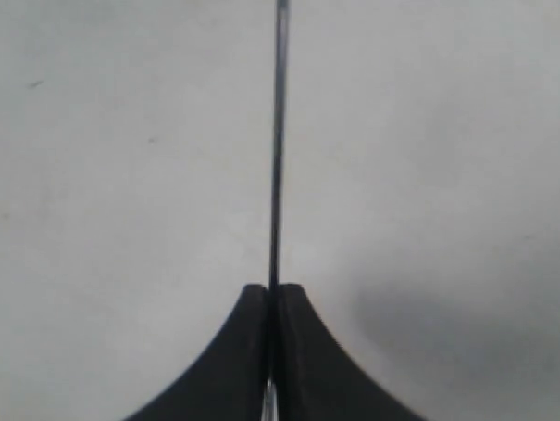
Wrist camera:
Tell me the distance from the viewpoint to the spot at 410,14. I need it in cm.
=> about 13.5 centimetres
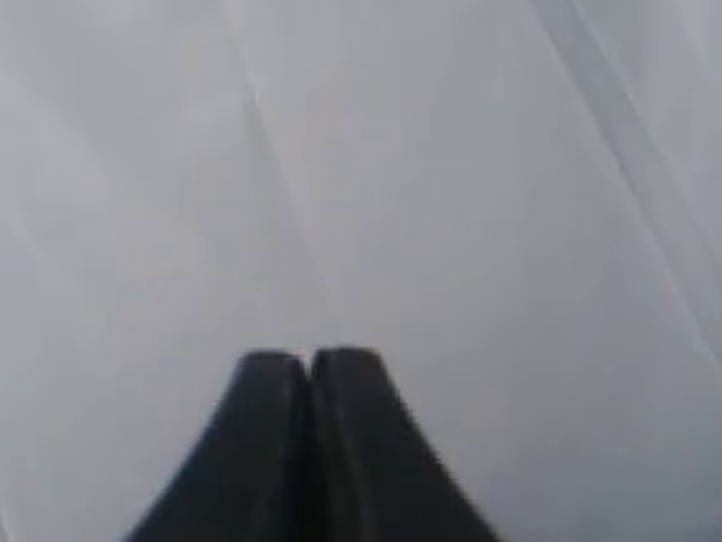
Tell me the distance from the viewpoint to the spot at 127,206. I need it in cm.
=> about 77.8 centimetres
